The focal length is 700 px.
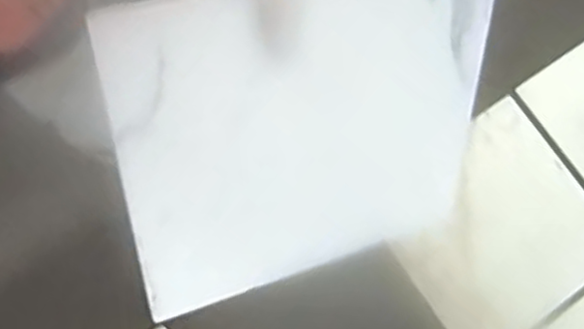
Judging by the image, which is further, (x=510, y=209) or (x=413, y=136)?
(x=510, y=209)

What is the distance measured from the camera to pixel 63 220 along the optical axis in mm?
1024

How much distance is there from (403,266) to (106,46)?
679 millimetres

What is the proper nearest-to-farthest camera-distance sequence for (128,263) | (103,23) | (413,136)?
(103,23)
(413,136)
(128,263)

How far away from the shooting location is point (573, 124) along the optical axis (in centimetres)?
106.1

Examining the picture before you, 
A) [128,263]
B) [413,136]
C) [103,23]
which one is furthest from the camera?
[128,263]

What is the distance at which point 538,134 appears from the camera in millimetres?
1060

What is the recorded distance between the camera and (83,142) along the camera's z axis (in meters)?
0.952

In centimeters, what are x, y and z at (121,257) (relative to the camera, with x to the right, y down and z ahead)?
(-23.5, 12.9, 102.3)

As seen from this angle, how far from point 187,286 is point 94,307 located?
0.500 meters

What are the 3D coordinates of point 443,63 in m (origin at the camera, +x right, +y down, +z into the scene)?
(0.126, -0.084, 0.572)

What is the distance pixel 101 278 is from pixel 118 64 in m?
0.633

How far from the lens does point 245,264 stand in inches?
23.25

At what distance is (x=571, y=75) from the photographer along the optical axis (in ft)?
3.541

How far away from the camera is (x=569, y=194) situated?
40.75 inches

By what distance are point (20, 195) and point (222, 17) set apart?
2.165 ft

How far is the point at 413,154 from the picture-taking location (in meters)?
0.612

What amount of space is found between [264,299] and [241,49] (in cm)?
63.2

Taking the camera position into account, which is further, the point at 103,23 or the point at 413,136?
the point at 413,136

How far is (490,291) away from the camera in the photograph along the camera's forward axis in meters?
1.013

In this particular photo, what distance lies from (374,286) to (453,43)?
0.546 m

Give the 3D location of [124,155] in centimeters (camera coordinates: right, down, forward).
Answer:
(-11.4, -0.7, 50.2)

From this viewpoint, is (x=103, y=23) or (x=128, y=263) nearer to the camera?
(x=103, y=23)
